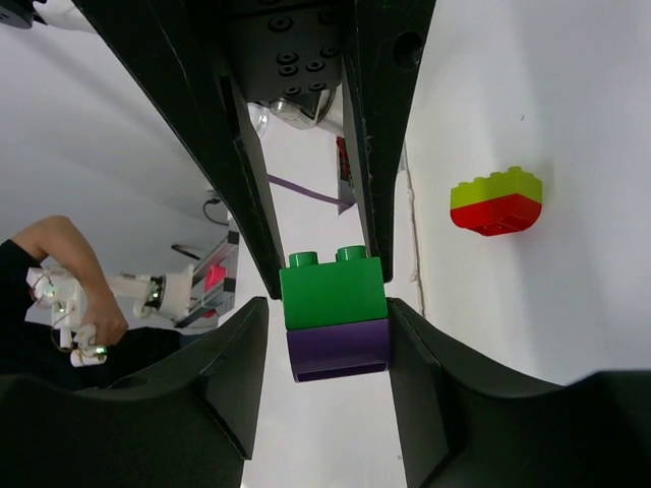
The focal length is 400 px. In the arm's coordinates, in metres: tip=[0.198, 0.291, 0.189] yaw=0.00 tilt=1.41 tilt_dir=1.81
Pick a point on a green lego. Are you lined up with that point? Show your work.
Green lego: at (340, 292)
Where the gripper would land if it went straight down: (590, 354)
Gap right in the image ≈ 0.024 m, ignoring height (the point only appears left of the landing spot because of the viewpoint)
Gap up in the image ≈ -0.003 m
Image right, in the arm's axes = (cos(yaw), sin(yaw)) = (cos(0.00), sin(0.00)) = (1.000, 0.000)
Image up, in the arm's axes = (-sin(yaw), cos(yaw)) = (0.000, 1.000)
Move = gap right × image right + gap up × image up = 0.024 × (1.000, 0.000) + (-0.003) × (0.000, 1.000) = (0.024, -0.003) m
Goal = tip + move = (0.198, 0.291) + (0.024, -0.003) = (0.222, 0.288) m
Length of the move = √(0.024² + (-0.003)²) = 0.024 m
Lined up (within 0.02 m)? 0.024 ≥ 0.02, so no
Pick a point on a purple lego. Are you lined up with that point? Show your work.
Purple lego: at (347, 350)
Where the gripper would land if it went straight down: (590, 354)
Gap right in the image ≈ 0.018 m, ignoring height (the point only appears left of the landing spot because of the viewpoint)
Gap up in the image ≈ -0.019 m
Image right, in the arm's axes = (cos(yaw), sin(yaw)) = (cos(0.00), sin(0.00)) = (1.000, 0.000)
Image up, in the arm's axes = (-sin(yaw), cos(yaw)) = (0.000, 1.000)
Move = gap right × image right + gap up × image up = 0.018 × (1.000, 0.000) + (-0.019) × (0.000, 1.000) = (0.018, -0.019) m
Goal = tip + move = (0.198, 0.291) + (0.018, -0.019) = (0.216, 0.272) m
Length of the move = √(0.018² + (-0.019)²) = 0.026 m
Lined up (within 0.02 m)? 0.026 ≥ 0.02, so no
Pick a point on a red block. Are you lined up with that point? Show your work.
Red block: at (510, 214)
Where the gripper would land if it went straight down: (590, 354)
Gap right in the image ≈ -0.016 m
Gap up in the image ≈ 0.101 m
Image right, in the arm's axes = (cos(yaw), sin(yaw)) = (cos(0.00), sin(0.00)) = (1.000, 0.000)
Image up, in the arm's axes = (-sin(yaw), cos(yaw)) = (0.000, 1.000)
Move = gap right × image right + gap up × image up = -0.016 × (1.000, 0.000) + 0.101 × (0.000, 1.000) = (-0.016, 0.101) m
Goal = tip + move = (0.198, 0.291) + (-0.016, 0.101) = (0.182, 0.392) m
Length of the move = √((-0.016)² + 0.101²) = 0.102 m
Lined up (within 0.02 m)? 0.102 ≥ 0.02, so no
